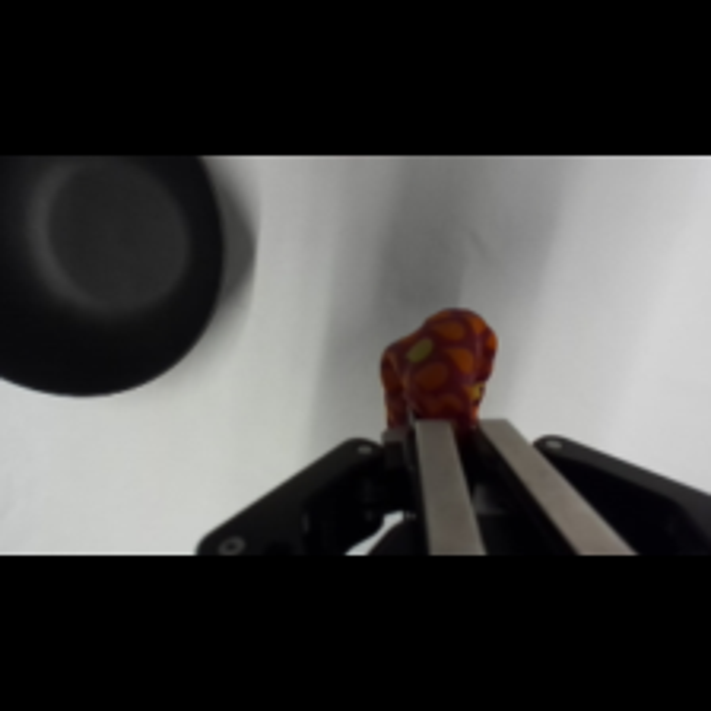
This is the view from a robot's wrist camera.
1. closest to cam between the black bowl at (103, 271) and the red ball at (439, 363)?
red ball
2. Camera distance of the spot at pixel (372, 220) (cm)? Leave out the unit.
25.2
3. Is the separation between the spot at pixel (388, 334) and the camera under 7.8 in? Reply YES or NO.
NO
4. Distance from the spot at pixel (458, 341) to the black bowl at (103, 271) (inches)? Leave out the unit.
9.5
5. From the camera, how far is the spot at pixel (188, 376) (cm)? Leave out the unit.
27.4
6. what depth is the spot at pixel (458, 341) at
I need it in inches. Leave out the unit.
5.1
